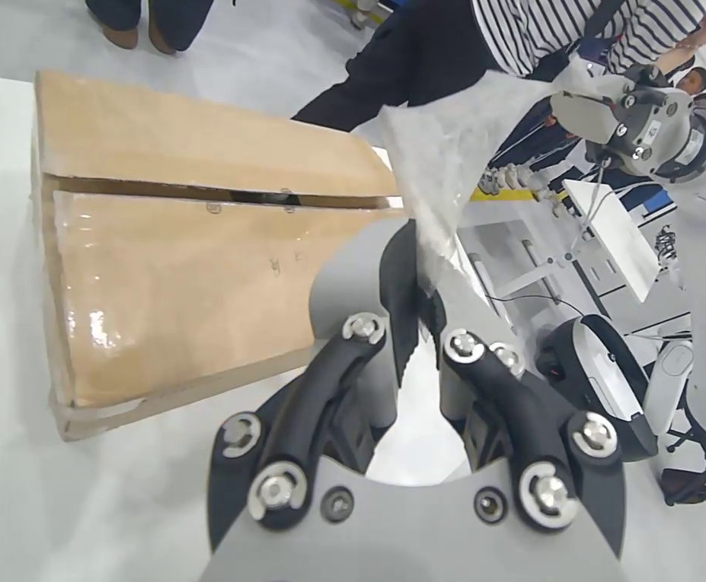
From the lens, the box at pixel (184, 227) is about 25.9 centimeters away.
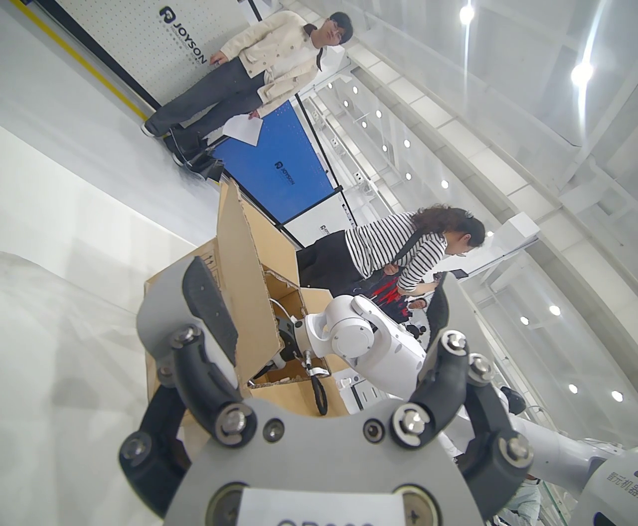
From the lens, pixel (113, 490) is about 22.9 centimeters away.
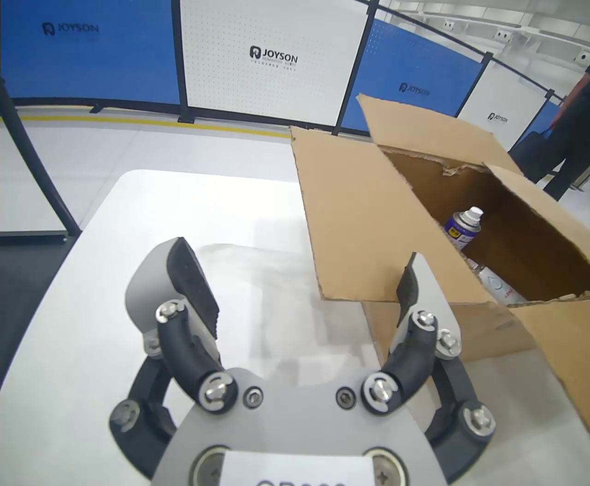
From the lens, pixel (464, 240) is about 32.2 centimeters away.
